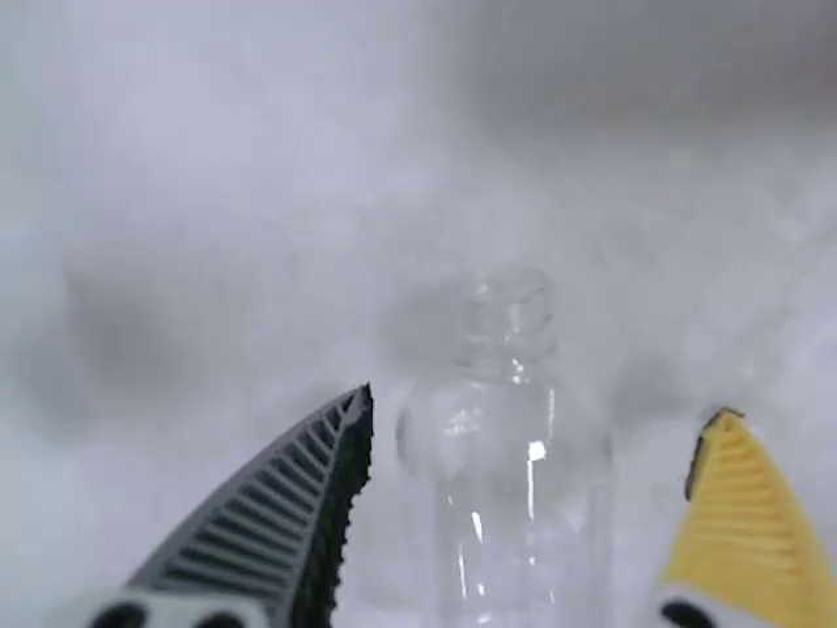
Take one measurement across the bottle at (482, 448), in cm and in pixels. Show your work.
Real size ≈ 5.1 cm
Opposite edges: (398, 448), (611, 448)
Size in pixels = 611 - 398 = 213 px
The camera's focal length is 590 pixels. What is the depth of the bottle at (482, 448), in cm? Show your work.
Depth = focal length * real size / size in pixels = 590 * 5.1 / 213 = 14.1 cm
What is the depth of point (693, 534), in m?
0.086
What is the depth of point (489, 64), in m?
0.107
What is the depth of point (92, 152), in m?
0.116
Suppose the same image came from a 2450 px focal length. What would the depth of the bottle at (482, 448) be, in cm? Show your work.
Depth = focal length * real size / size in pixels = 2450 * 5.1 / 213 = 58.7 cm
